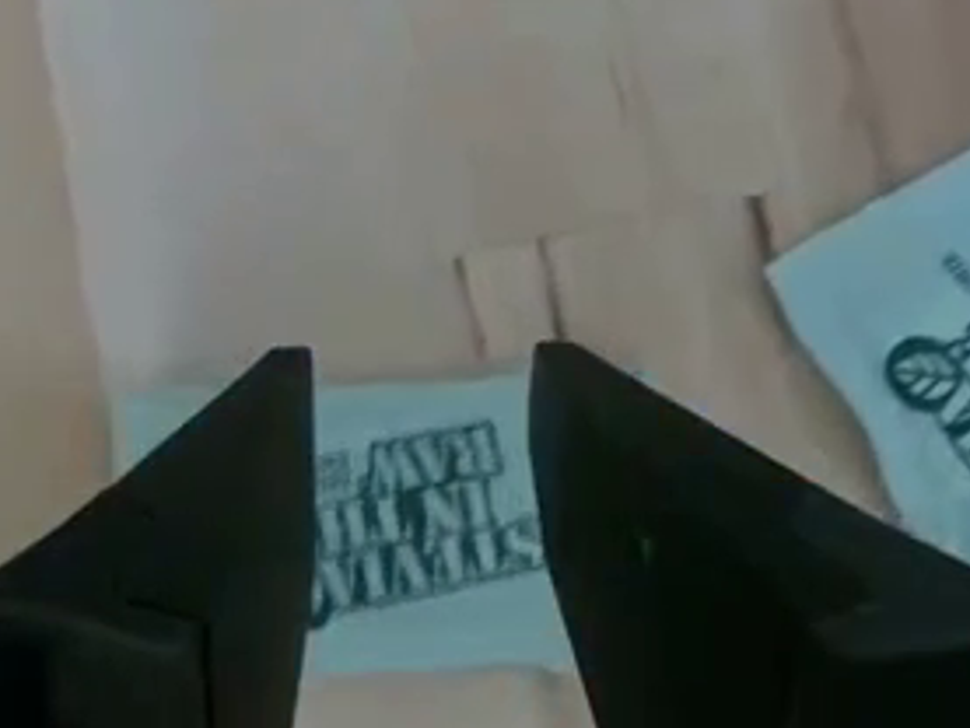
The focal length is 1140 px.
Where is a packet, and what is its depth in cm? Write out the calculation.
Location: (421, 530)
Endpoints: (430, 382), (439, 668)
Span in the image = sqrt((439 - 430)^2 + (668 - 382)^2) = 286 px
Physical span ≈ 3.3 cm
Depth = focal length * physical span / span in the image = 1140 * 3.3 / 286 = 13.2 cm
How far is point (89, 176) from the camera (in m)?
0.137
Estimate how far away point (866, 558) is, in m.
0.065
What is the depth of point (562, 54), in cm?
13.8
